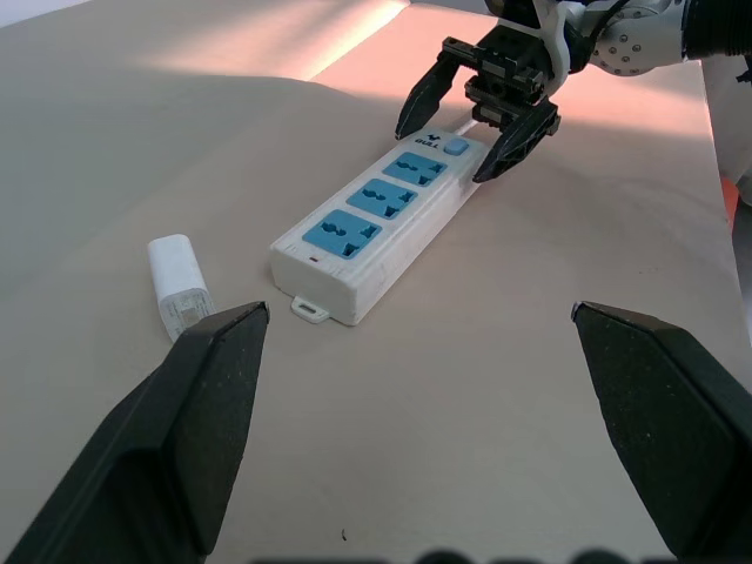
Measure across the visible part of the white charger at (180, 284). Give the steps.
Physical span ≈ 2.3 cm
Edges: (157, 293), (202, 276)
Apparent span = √((202 - 157)² + (293 - 276)²) = 48 px
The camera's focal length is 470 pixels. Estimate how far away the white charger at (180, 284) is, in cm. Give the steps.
Depth = focal length · physical span / apparent span = 470 · 2.3 / 48 = 22.5 cm
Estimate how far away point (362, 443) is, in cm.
20.3
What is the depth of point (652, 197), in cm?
35.5
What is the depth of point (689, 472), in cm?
6.6
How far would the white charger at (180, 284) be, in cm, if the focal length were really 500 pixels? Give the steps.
Depth = focal length · physical span / apparent span = 500 · 2.3 / 48 = 24.0 cm
